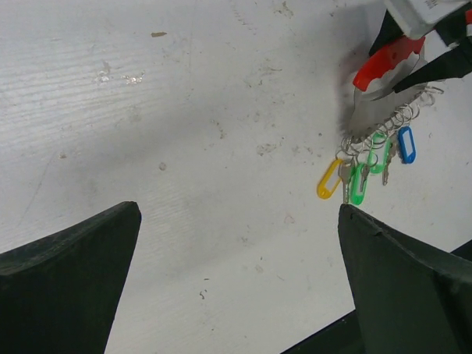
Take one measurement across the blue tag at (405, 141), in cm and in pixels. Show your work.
Real size ~ 4.5 cm
Endpoints: (403, 127), (410, 163)
Size in the image = sqrt((410 - 403)**2 + (163 - 127)**2) = 37 px
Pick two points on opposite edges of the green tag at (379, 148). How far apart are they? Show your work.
Real size ~ 4.6 cm
Endpoints: (374, 173), (383, 135)
Size in the image = sqrt((383 - 374)**2 + (173 - 135)**2) = 39 px
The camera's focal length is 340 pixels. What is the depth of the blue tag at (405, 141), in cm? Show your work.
Depth = focal length * real size / size in the image = 340 * 4.5 / 37 = 41.4 cm
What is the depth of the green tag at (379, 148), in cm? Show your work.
Depth = focal length * real size / size in the image = 340 * 4.6 / 39 = 40.1 cm
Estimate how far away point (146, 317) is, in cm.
30.3
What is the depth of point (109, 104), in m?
0.268
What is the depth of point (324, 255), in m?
0.381
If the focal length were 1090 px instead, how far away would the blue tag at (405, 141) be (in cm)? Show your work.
Depth = focal length * real size / size in the image = 1090 * 4.5 / 37 = 132.6 cm
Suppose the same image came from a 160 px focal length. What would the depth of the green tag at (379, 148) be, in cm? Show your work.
Depth = focal length * real size / size in the image = 160 * 4.6 / 39 = 18.9 cm
